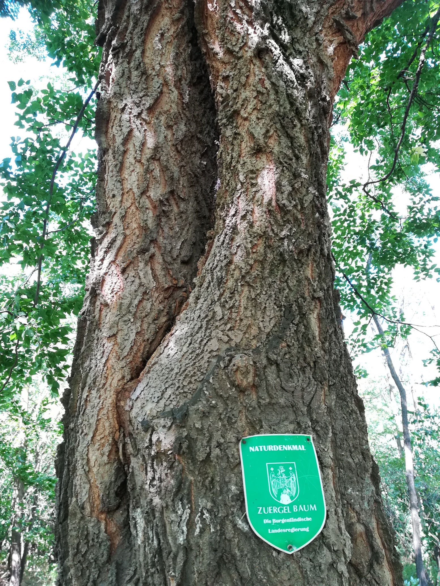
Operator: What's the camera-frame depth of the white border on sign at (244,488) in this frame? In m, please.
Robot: That's 1.127 meters.
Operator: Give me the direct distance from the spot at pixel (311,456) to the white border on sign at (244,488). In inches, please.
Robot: Approximately 6.6 inches.
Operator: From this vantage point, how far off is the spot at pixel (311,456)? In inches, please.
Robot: Roughly 46.4 inches from the viewpoint.
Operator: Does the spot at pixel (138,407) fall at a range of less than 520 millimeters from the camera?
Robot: Nope
